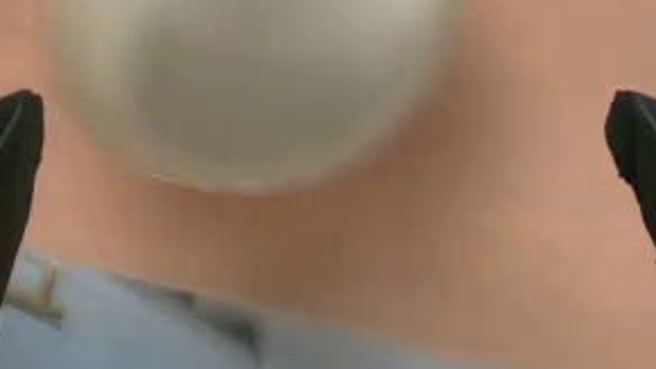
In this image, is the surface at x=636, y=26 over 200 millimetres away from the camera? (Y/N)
Y
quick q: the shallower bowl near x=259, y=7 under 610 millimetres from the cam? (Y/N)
Y
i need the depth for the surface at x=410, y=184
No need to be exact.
236 millimetres
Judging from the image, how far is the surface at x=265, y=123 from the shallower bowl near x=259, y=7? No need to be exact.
48 millimetres
